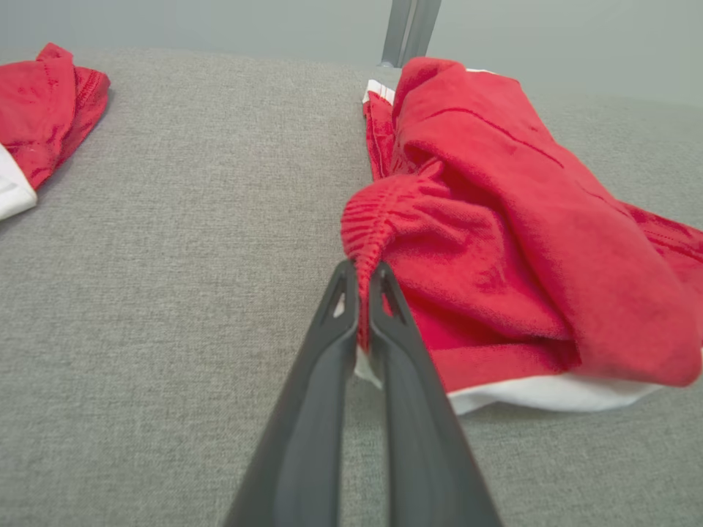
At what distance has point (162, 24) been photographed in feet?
1.780

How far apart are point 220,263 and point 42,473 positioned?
106 millimetres

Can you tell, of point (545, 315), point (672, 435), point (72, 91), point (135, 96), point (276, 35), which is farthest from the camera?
point (276, 35)

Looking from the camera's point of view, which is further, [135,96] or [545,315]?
[135,96]

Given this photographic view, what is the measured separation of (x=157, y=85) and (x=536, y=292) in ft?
0.981

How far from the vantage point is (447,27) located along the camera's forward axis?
582 mm

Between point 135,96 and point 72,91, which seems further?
point 135,96

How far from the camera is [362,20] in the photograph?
0.568m

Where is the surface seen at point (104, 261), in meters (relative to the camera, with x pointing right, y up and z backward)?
(-0.122, 0.001, -0.174)

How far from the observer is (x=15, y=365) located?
144 mm

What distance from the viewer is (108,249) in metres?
0.178

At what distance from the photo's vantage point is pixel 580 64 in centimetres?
64.9

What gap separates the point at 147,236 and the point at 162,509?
0.124 m

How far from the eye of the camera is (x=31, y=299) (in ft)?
0.522

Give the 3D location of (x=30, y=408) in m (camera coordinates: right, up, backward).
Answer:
(-0.126, -0.057, -0.137)

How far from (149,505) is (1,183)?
0.574 ft

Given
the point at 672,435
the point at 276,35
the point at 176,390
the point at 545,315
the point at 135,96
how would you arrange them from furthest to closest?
the point at 276,35 > the point at 135,96 > the point at 672,435 > the point at 176,390 > the point at 545,315

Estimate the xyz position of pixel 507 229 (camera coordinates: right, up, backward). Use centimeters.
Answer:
(5.3, 1.2, -12.0)

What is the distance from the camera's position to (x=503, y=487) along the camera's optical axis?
0.147 m

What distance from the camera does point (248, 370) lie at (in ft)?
0.510

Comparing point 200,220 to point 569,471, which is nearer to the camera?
point 569,471

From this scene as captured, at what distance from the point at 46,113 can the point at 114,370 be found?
0.168 meters

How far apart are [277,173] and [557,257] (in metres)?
0.164
